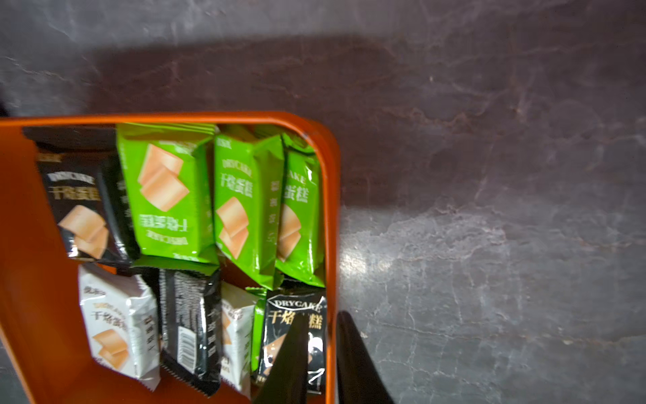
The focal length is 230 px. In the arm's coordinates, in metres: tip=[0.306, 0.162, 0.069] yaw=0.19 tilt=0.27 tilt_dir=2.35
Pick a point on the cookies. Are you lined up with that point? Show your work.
Cookies: at (168, 189)
Going straight down, the gripper lands at: (329, 282)
Offset right in the picture ≈ -0.087 m
Offset up in the picture ≈ 0.047 m
Picture right, in the arm's axes = (cos(yaw), sin(yaw)) = (cos(0.19), sin(0.19)) = (0.982, 0.189)
Picture up, in the arm's axes = (-sin(yaw), cos(yaw)) = (-0.189, 0.982)
Move = offset right × picture right + offset up × picture up = -0.087 × (0.982, 0.189) + 0.047 × (-0.189, 0.982) = (-0.094, 0.030) m
New position = tip + move = (0.306, 0.162) + (-0.094, 0.030) = (0.212, 0.192) m
Distance to move = √((-0.094)² + 0.030²) = 0.099 m
Lined up (within 0.02 m)? 0.099 ≥ 0.02, so no
